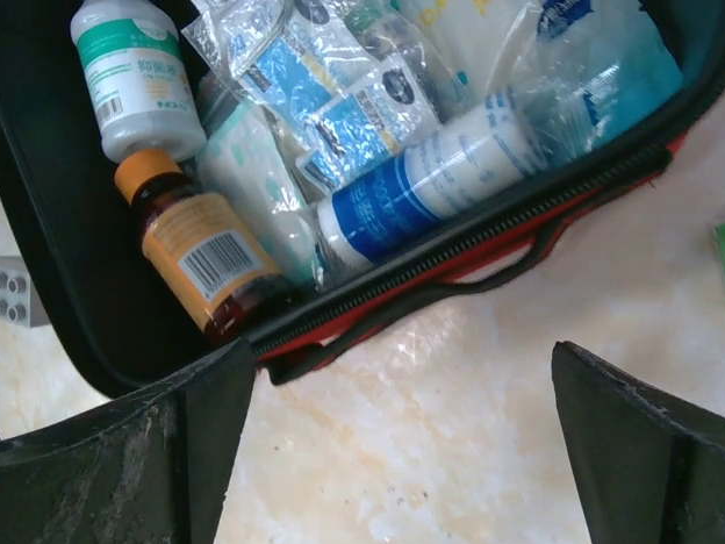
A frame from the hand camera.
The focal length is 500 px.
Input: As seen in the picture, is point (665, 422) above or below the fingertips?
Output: below
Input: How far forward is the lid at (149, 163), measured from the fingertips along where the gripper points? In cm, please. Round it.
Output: approximately 11 cm
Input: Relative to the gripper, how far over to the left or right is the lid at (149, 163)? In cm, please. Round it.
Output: left 12 cm
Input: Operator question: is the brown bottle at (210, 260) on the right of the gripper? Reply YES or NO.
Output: NO
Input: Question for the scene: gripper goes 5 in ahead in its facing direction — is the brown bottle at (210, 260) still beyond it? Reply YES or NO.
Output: NO
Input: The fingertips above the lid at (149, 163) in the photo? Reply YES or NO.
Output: NO
